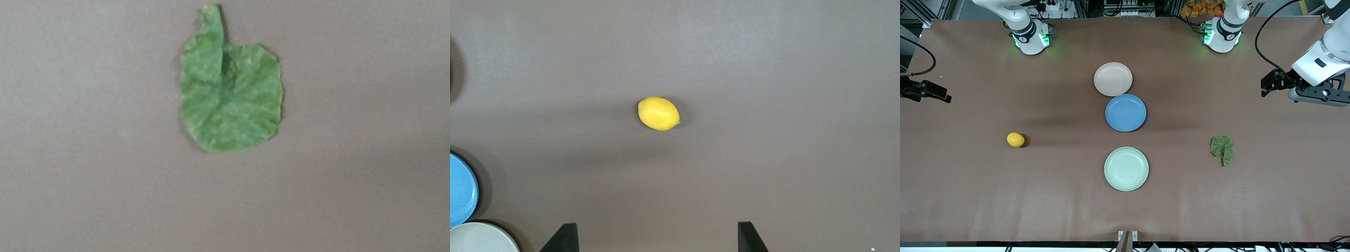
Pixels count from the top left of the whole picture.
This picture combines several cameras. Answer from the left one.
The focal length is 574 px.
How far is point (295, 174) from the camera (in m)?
0.580
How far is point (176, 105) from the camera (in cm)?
57.7
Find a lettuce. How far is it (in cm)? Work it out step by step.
Location: (231, 87)
Edges: (180, 79), (281, 79)
Apparent size = 281 - 180 = 101 px
Real size: about 10.0 cm
Distance from the camera = focal length * real size / apparent size = 574 * 10.0 / 101 = 56.8 cm
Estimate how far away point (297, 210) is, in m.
0.582
